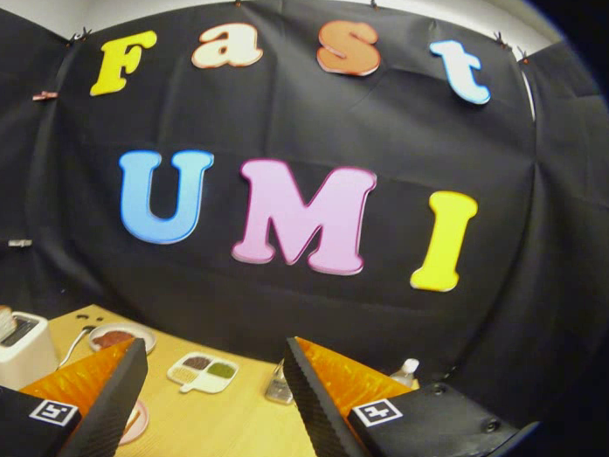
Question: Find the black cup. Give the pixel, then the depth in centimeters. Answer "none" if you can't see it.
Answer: none

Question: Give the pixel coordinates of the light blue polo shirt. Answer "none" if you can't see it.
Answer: none

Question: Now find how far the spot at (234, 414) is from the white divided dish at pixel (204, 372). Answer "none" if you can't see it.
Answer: 16 centimeters.

